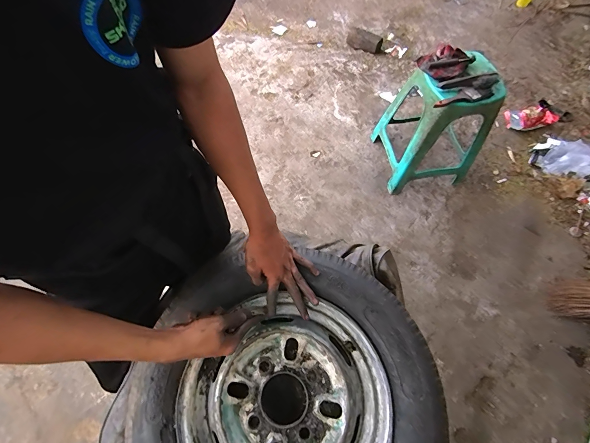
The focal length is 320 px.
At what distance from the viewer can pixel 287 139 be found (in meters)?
1.489

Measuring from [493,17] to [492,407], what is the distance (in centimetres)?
217.0

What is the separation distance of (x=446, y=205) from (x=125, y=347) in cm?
131.4

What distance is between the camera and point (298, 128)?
1518 millimetres

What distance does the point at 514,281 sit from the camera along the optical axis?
1.249 metres

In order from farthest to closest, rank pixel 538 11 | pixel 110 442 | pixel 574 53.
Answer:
pixel 538 11 → pixel 574 53 → pixel 110 442

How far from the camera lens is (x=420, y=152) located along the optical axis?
1166 millimetres

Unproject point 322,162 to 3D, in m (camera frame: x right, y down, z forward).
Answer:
(0.124, -0.275, 1.439)

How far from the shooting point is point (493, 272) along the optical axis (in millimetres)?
1268

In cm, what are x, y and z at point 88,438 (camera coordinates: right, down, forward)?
(-67.3, 70.4, 103.7)

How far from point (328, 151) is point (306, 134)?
141 millimetres

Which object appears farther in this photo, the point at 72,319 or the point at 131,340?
the point at 131,340

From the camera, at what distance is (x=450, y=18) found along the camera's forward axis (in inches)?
85.34

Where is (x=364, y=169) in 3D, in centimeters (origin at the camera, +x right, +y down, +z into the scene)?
(31.1, -23.6, 141.0)

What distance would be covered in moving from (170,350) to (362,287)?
324mm

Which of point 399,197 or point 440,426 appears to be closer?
point 440,426

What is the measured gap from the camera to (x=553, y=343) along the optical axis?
1.179 metres

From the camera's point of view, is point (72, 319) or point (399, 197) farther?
point (399, 197)

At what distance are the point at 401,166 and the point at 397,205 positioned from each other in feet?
0.565

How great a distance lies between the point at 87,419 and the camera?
3.467ft

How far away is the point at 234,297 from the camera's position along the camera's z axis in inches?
22.02

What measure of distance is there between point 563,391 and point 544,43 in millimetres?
1717

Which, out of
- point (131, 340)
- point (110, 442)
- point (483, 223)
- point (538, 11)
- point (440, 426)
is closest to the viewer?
point (131, 340)
